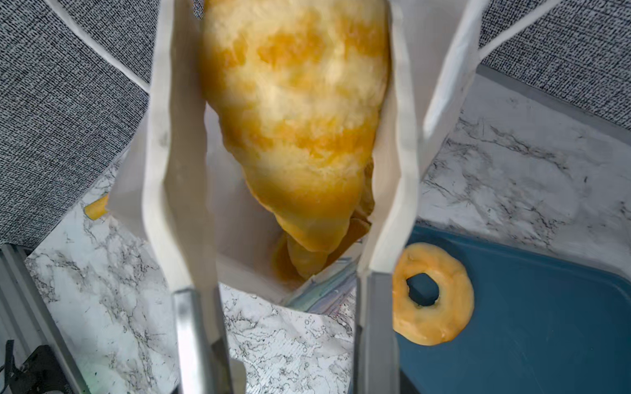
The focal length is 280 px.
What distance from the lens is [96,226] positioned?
1.512 ft

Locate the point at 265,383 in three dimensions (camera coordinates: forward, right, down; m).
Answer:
(0.343, -0.064, 0.221)

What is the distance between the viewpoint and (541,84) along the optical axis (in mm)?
428

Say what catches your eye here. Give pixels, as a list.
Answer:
- ring doughnut [451,302]

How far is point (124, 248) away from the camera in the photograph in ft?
1.437

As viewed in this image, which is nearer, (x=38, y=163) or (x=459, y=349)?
(x=459, y=349)

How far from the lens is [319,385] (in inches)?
13.13

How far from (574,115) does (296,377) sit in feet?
1.606

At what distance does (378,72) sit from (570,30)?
431 mm

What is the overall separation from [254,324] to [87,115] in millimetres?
466

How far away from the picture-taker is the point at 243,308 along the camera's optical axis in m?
0.377

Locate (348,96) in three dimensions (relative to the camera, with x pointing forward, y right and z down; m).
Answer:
(0.086, 0.010, -0.028)

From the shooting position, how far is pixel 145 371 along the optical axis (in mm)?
369

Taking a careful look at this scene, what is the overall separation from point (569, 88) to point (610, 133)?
74 mm

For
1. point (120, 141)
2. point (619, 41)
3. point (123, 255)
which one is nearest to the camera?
point (619, 41)

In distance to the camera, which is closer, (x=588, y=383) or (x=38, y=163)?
(x=588, y=383)

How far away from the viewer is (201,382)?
0.191ft

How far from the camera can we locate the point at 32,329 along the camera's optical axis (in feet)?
1.362
